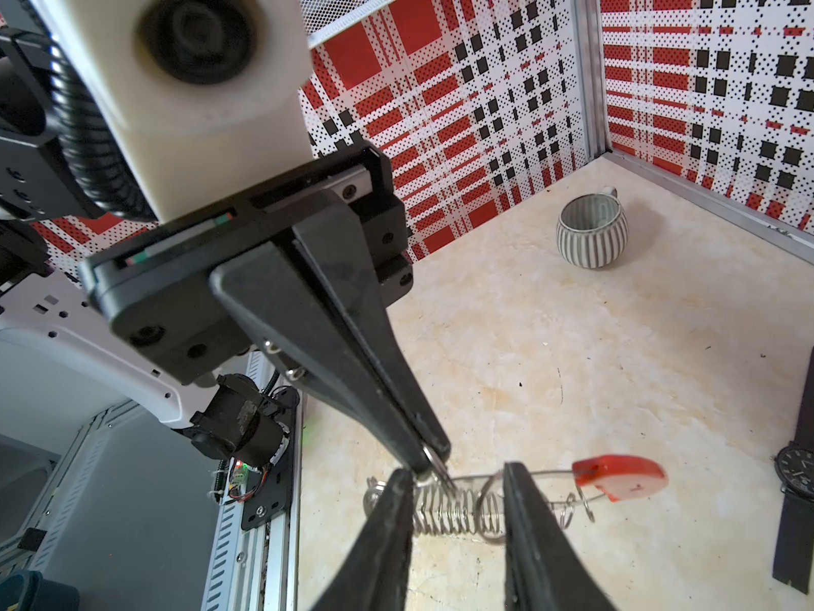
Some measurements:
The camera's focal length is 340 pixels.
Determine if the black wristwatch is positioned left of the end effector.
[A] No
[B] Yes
A
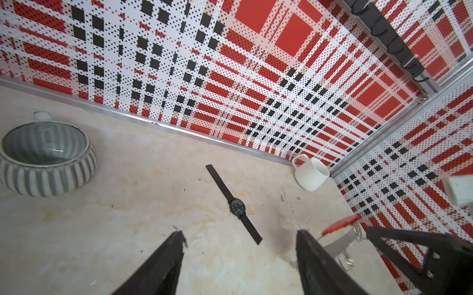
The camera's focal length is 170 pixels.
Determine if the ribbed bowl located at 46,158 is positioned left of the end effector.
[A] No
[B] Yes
B
